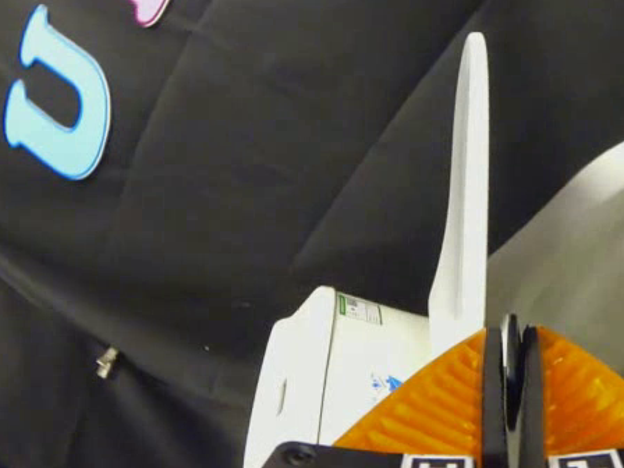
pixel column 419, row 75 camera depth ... 25 in
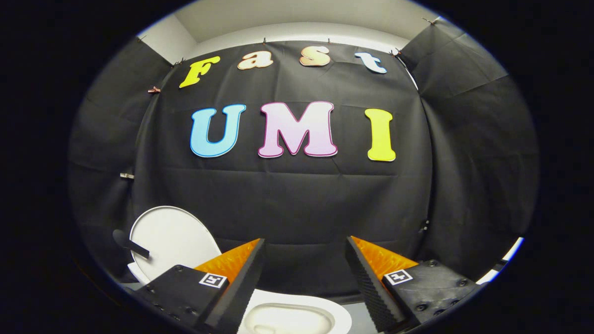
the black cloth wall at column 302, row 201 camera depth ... 27 in
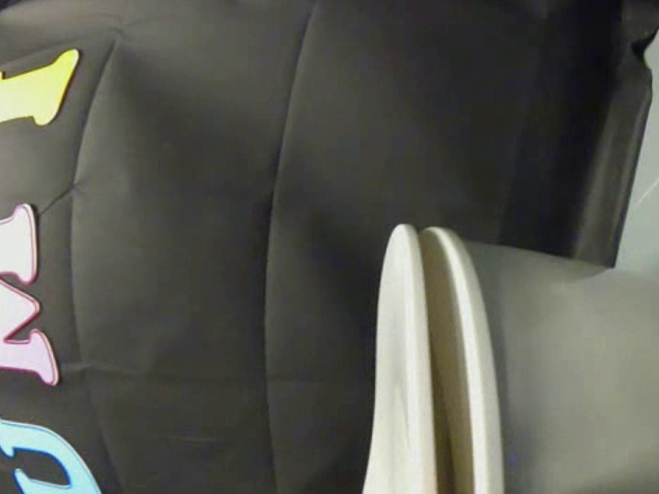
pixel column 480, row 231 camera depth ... 27 in
